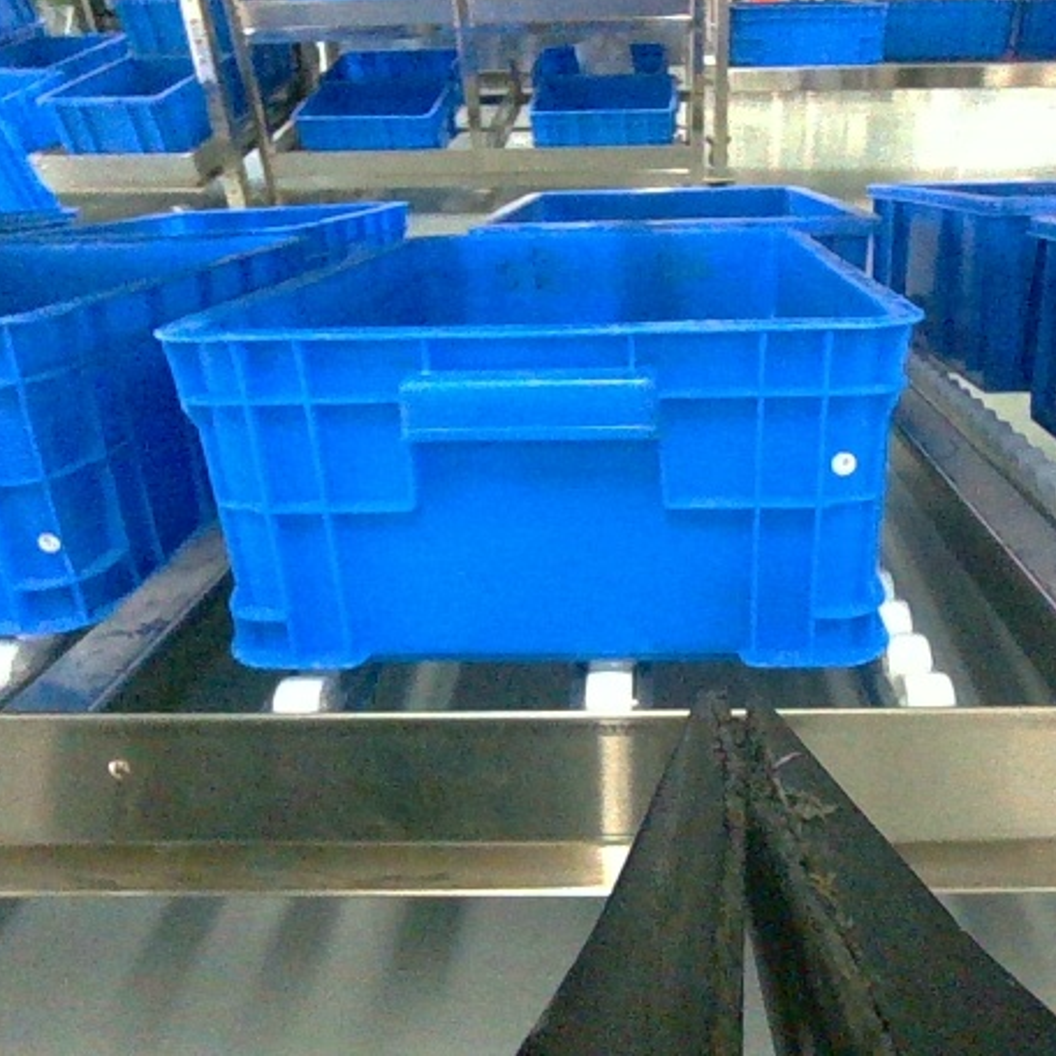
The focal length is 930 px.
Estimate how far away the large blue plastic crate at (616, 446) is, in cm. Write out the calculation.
True span ≈ 29.6 cm
Opposite edges: (204, 446), (885, 446)
Span in the image = 885 - 204 = 681 px
Depth = focal length × true span / span in the image = 930 × 29.6 / 681 = 40.4 cm
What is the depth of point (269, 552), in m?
0.416
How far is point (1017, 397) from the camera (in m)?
0.913
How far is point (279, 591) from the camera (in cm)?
42.2
